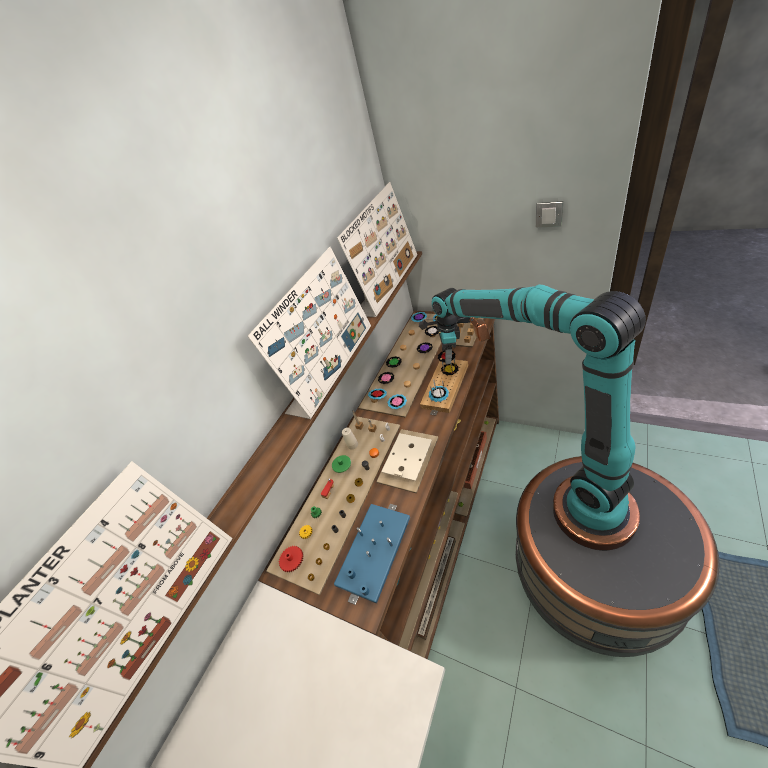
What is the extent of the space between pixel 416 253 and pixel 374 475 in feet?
3.020

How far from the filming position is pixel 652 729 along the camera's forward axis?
50.66 inches

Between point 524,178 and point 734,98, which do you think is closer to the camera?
point 524,178

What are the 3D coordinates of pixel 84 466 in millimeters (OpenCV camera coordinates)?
(-537, 148, 712)

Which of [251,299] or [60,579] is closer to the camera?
[60,579]

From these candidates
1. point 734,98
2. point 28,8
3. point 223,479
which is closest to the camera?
point 28,8

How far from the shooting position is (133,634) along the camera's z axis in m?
0.736

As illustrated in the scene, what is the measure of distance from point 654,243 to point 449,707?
2.201 m

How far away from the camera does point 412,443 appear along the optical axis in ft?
4.386

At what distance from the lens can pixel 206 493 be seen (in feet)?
3.159

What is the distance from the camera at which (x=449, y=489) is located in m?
1.501

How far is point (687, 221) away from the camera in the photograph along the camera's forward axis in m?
3.245

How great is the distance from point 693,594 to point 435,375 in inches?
40.36

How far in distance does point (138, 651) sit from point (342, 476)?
27.40 inches

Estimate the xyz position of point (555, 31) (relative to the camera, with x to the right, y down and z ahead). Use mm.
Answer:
(452, -928, 1045)

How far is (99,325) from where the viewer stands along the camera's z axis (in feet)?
2.309

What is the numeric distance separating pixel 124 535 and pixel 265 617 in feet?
1.731

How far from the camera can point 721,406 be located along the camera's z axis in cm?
206.5

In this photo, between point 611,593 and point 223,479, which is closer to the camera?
point 223,479

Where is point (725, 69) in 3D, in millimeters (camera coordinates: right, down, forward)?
(2211, -2036, 2568)

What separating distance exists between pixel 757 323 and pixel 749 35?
5.781ft

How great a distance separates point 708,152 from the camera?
9.482 feet

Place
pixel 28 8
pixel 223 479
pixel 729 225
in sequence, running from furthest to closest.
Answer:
pixel 729 225 → pixel 223 479 → pixel 28 8
